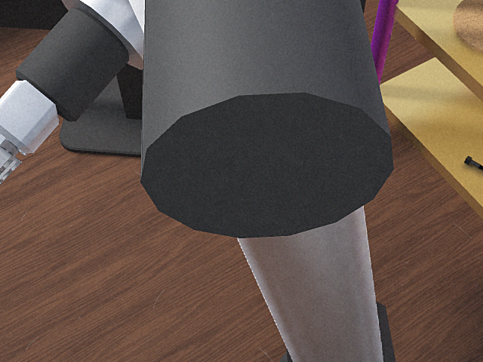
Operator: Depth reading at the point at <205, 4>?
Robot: From the lens, the point at <205, 4> is about 26.4 cm away.
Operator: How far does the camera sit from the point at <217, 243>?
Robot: Looking through the camera, the point at <217, 243> is about 82.2 cm away.
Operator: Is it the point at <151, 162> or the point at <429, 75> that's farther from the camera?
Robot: In this photo, of the point at <151, 162> and the point at <429, 75>, the more distant one is the point at <429, 75>.
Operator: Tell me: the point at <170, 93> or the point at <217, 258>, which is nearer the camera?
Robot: Weighing the point at <170, 93> against the point at <217, 258> for camera distance, the nearer is the point at <170, 93>.
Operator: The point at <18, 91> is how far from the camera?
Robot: The point at <18, 91> appears at a camera distance of 43.2 cm.
